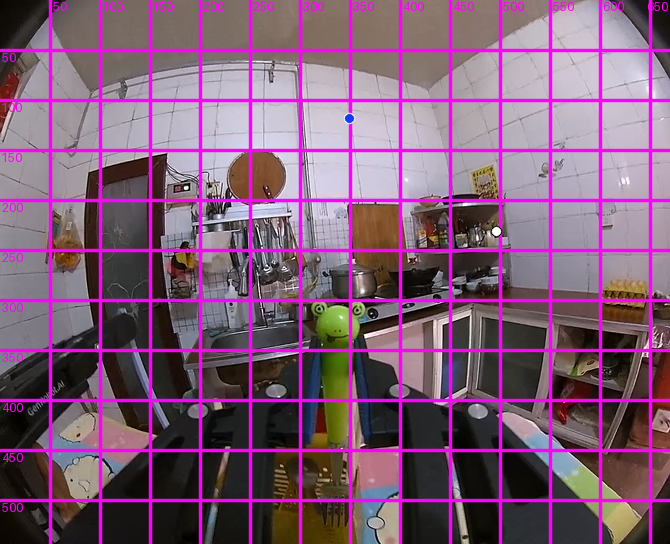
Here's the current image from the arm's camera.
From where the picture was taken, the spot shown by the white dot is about 1.6 m away.
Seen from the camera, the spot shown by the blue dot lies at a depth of 1.7 m.
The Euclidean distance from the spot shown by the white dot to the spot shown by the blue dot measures 1.4 m.
